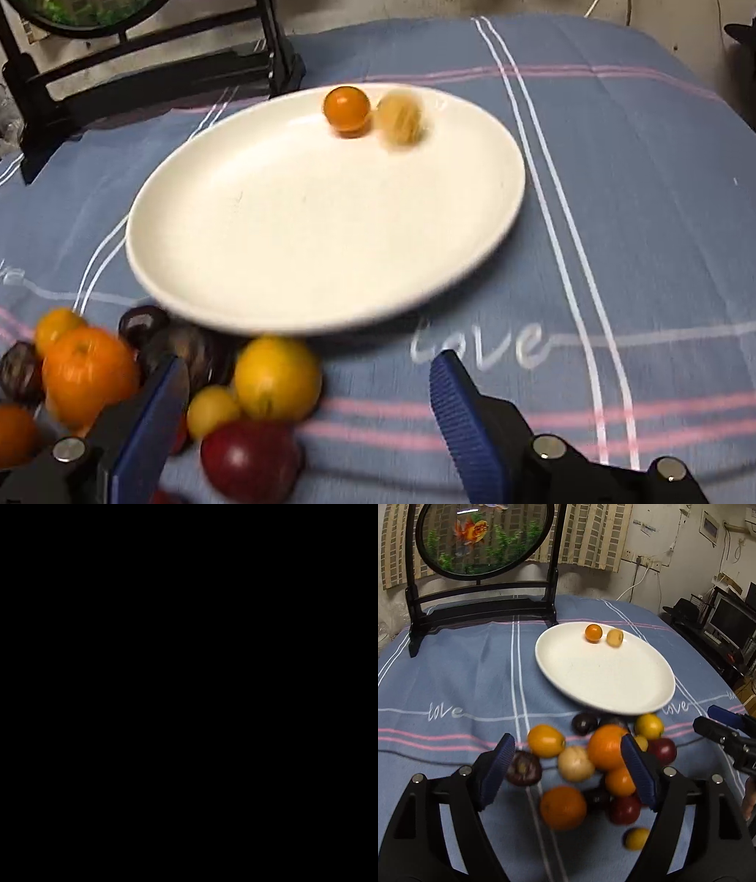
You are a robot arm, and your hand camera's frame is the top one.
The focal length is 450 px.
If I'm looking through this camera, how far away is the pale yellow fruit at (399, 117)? 314 millimeters
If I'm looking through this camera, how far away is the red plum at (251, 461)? 148 millimeters
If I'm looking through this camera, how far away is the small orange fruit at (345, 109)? 332 millimeters
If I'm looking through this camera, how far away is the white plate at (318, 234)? 275 millimeters
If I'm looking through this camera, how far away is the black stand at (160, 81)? 465 millimeters
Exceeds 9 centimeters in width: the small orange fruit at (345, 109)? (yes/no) no
